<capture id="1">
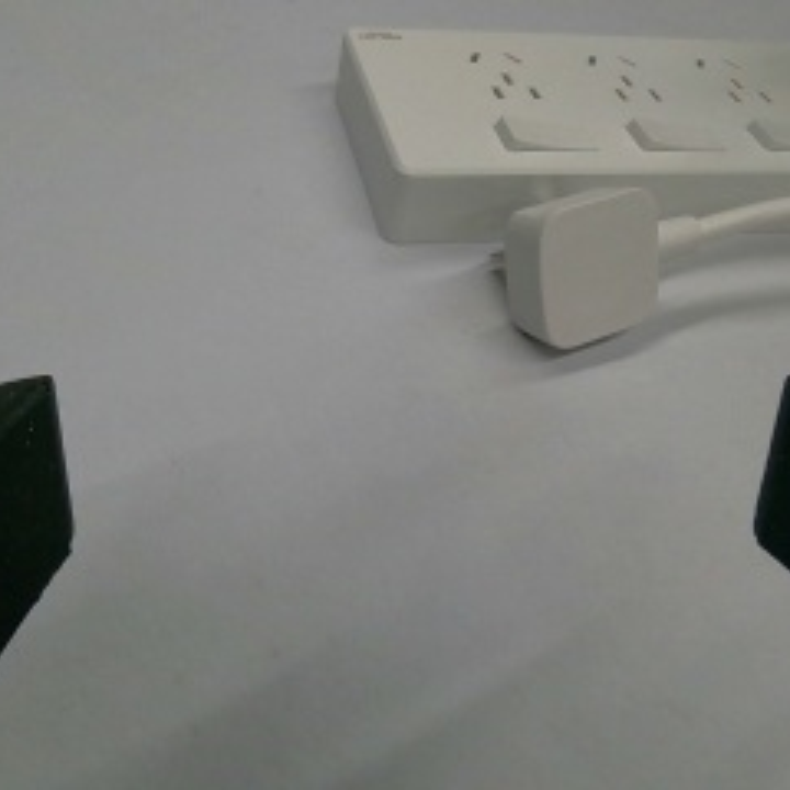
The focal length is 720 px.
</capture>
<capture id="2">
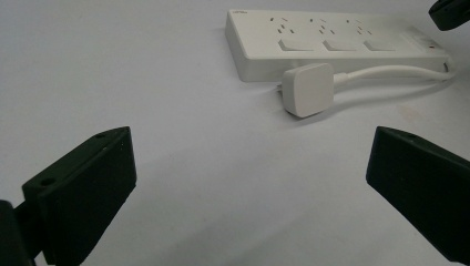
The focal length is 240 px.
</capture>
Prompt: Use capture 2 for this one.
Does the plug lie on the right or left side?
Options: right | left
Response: right

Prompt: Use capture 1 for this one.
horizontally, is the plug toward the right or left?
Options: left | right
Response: right

